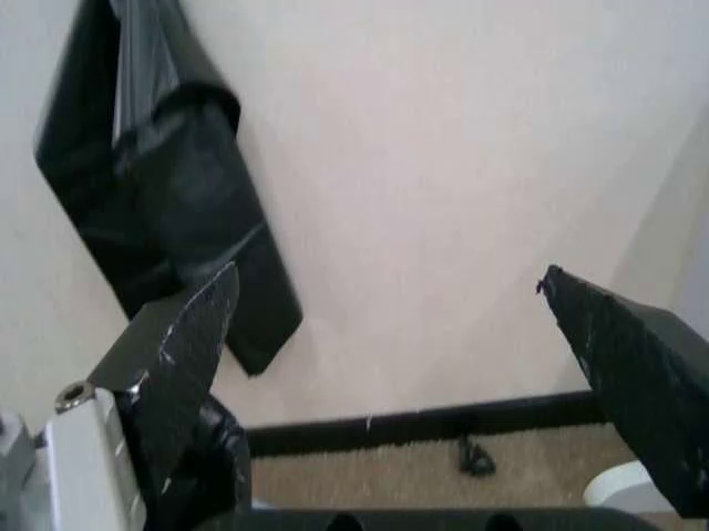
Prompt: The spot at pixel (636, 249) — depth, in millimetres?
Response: 463 mm

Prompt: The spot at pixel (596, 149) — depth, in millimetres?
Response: 415 mm

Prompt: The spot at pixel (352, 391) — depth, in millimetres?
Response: 563 mm

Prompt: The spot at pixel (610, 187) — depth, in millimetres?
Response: 432 mm

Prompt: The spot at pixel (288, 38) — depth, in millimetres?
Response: 379 mm

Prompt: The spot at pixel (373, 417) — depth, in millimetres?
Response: 581 mm

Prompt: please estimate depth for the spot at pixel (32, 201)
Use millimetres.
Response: 458 mm

